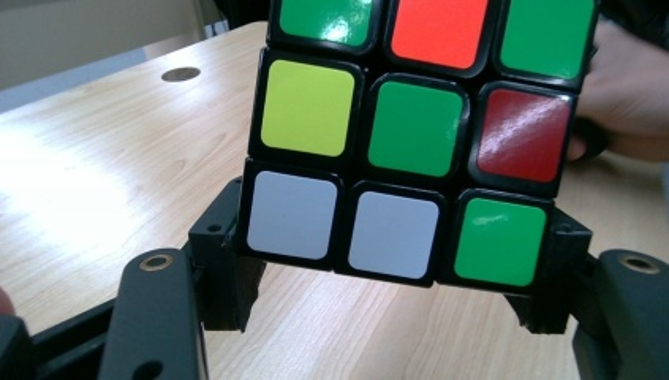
The spot at pixel x=600, y=64: more than 11 centimeters from the lens or not? Return JSON.
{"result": true}
Is it the spot at pixel x=592, y=186 or the spot at pixel x=109, y=64 that's farther from the camera? Return JSON.
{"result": "spot at pixel x=109, y=64"}
Judging by depth only, is the spot at pixel x=394, y=331 nearer to the viewer than the spot at pixel x=174, y=296? Return JSON.
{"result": false}
Estimate the camera's range to the spot at pixel x=95, y=358. (in cm) Return JSON.
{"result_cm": 6.2}
Find the distance between the spot at pixel x=279, y=238 and the camera. (in cm) Return JSON.
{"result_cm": 7.3}
Let me check the distance from the spot at pixel x=592, y=186 to the spot at pixel x=95, y=358. (in cm) Return JSON.
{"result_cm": 32.0}
